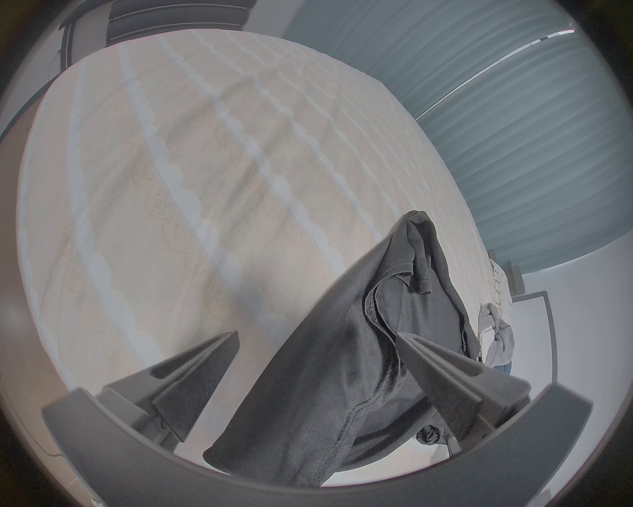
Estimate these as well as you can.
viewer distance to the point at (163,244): 3 inches.
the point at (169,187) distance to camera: 4 inches.
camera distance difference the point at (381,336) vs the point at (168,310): 3 inches.
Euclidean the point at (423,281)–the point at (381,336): 4 inches.
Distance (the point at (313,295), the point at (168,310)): 4 inches.
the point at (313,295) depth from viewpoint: 5 inches.
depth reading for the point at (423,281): 8 inches.
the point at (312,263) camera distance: 5 inches.
